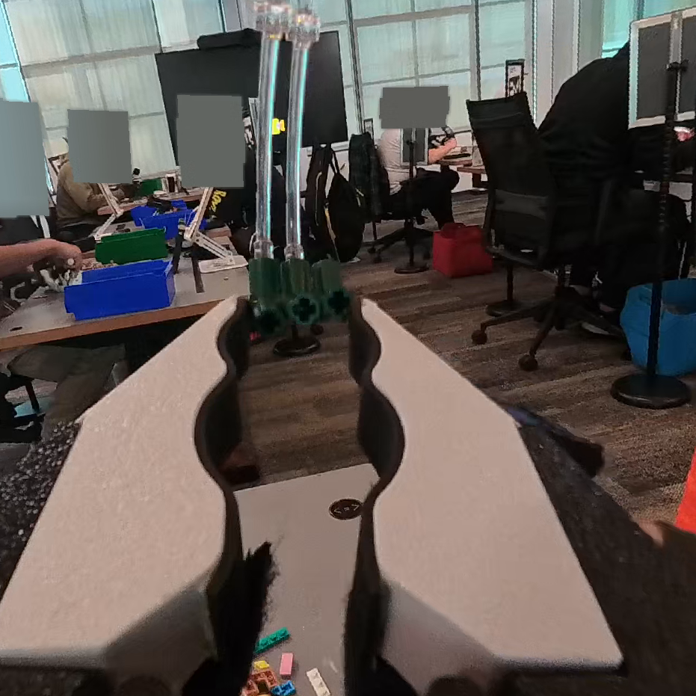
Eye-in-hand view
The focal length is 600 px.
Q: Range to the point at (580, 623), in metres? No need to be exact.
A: about 0.07 m
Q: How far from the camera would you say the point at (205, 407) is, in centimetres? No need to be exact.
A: about 10 cm
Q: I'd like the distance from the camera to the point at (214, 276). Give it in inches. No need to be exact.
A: about 79 in
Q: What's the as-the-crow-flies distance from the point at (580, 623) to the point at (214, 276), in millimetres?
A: about 2011 mm
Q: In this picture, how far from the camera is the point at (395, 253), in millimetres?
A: about 5083 mm
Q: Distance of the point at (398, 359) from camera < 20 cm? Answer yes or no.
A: yes
